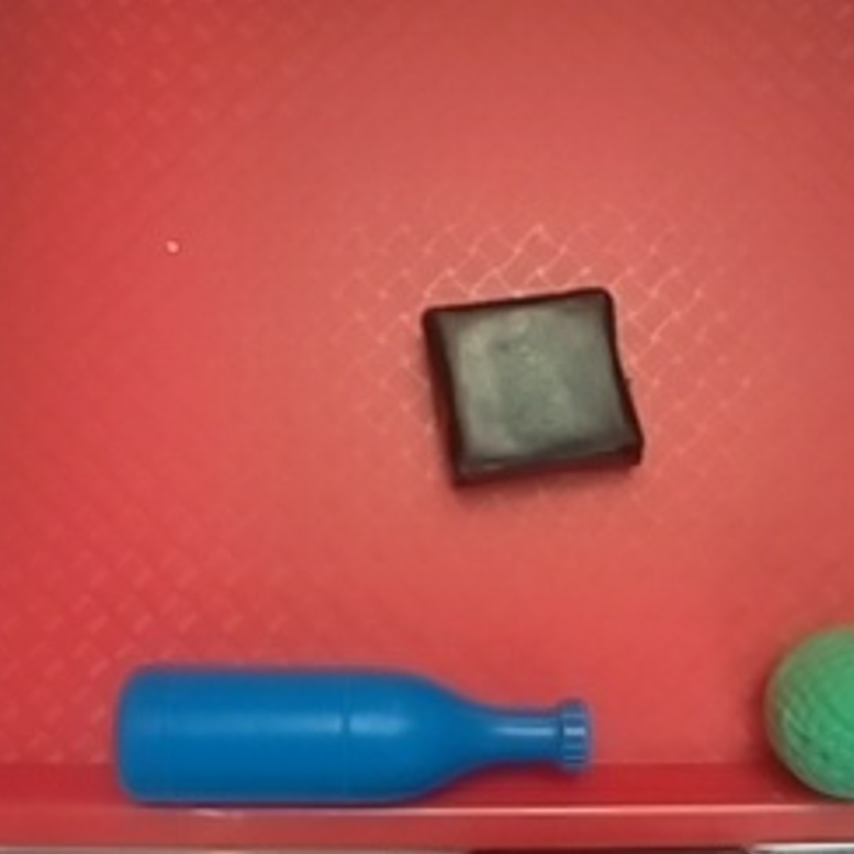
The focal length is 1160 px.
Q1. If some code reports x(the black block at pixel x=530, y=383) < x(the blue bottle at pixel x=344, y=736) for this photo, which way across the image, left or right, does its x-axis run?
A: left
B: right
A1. A: left

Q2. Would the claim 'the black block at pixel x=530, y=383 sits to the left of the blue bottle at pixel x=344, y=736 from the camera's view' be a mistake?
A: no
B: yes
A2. B: yes

